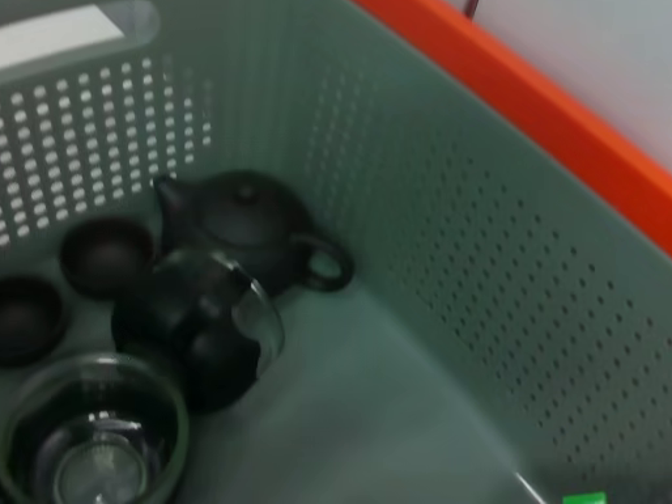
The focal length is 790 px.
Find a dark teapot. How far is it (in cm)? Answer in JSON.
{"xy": [242, 215], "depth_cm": 40.7}
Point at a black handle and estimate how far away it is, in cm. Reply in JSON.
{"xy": [320, 282], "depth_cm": 43.5}
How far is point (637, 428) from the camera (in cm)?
33.0
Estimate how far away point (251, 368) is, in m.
0.35
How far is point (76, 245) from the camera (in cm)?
41.0
